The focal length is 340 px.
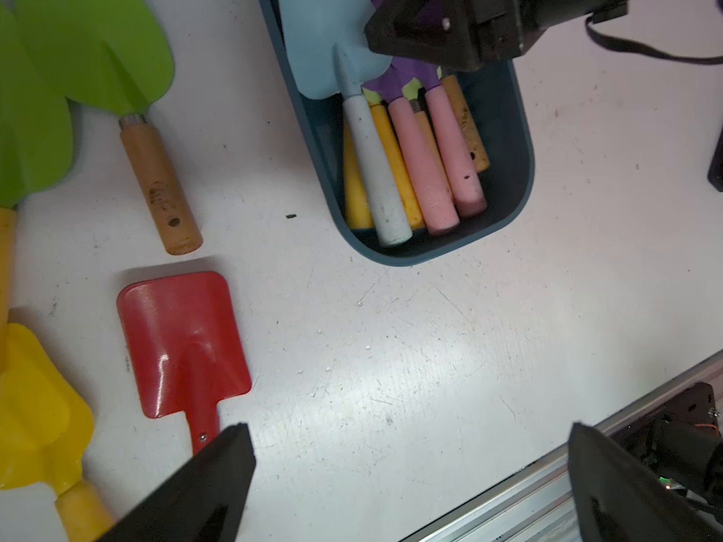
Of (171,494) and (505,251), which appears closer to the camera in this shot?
(171,494)

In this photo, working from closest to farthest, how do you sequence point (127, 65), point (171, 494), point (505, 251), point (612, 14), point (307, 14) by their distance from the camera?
point (171, 494), point (612, 14), point (307, 14), point (127, 65), point (505, 251)

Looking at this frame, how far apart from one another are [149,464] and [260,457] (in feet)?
0.236

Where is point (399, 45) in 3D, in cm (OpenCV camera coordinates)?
(2.4, -13.2, 20.4)

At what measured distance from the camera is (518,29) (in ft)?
0.506

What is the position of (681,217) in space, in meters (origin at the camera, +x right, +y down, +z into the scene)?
(0.400, -0.062, 0.367)

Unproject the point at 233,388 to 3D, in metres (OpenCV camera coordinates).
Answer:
(-0.090, 0.079, 0.266)

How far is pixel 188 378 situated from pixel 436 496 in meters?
0.234

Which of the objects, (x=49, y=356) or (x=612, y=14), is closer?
(x=612, y=14)

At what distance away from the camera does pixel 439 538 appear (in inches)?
12.44

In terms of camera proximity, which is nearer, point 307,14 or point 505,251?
point 307,14

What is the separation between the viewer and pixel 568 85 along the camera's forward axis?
0.322 metres

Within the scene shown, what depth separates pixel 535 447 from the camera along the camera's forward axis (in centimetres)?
33.6

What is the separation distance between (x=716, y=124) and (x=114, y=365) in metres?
0.681

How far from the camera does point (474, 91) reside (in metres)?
0.274

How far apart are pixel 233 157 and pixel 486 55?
18.8 centimetres

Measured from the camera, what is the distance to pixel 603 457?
0.074 m

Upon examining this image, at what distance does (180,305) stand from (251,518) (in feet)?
0.537

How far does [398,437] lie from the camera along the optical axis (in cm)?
30.4

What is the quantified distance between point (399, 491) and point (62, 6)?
408mm

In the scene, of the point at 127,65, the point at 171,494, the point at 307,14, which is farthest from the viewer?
the point at 127,65

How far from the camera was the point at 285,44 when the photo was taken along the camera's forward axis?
8.65 inches

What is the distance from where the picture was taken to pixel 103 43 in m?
0.238
